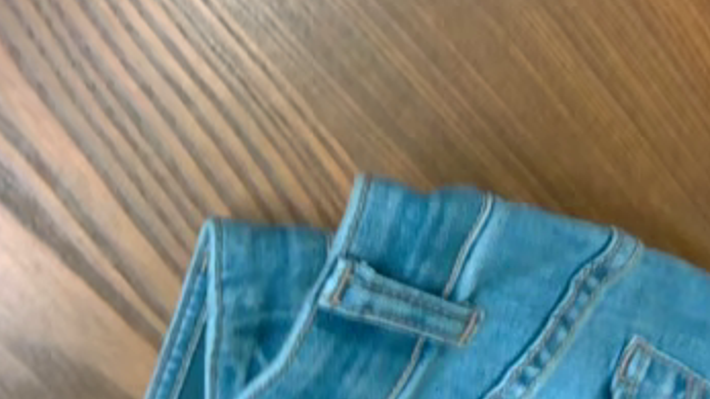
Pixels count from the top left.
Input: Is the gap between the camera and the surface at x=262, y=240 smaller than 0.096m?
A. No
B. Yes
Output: A
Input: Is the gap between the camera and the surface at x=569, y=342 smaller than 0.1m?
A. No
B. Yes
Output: A
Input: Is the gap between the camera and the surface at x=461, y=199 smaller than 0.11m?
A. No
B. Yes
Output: A
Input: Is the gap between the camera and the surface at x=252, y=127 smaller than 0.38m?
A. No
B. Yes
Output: B
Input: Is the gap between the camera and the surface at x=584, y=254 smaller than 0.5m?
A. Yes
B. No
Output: A
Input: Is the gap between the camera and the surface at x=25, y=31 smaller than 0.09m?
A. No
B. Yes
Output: A
